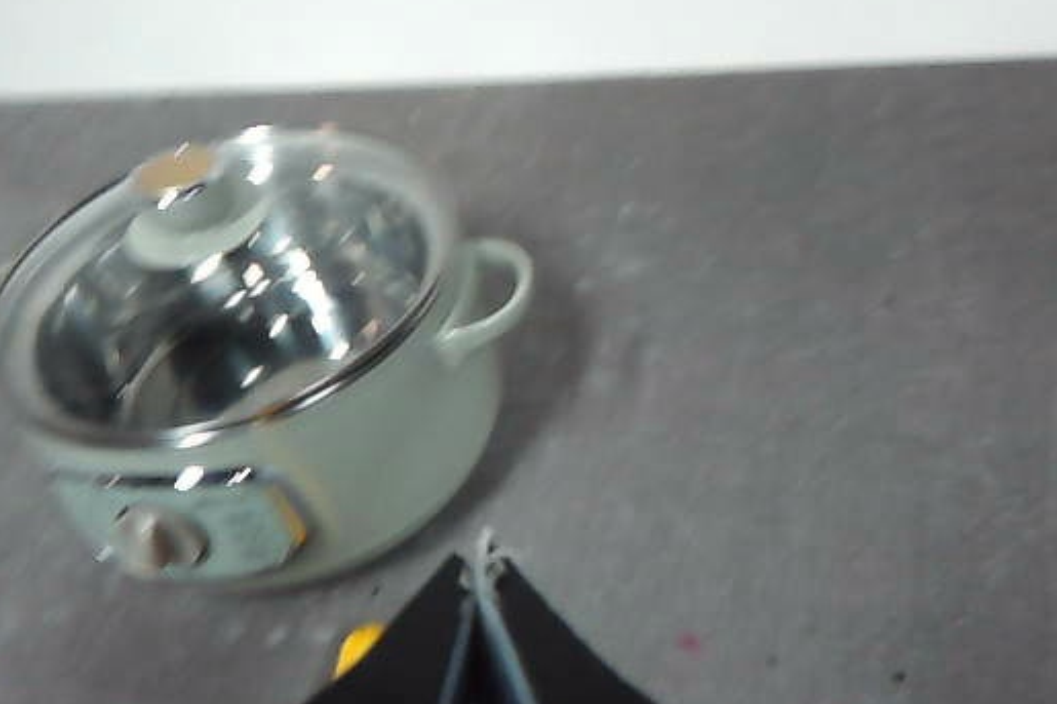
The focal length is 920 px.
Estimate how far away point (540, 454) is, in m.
0.519
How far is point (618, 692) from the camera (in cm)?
9.1
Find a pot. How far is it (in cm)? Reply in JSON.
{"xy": [245, 358], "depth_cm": 58.1}
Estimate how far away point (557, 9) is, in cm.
75.3
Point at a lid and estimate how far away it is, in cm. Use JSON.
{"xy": [208, 296], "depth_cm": 55.4}
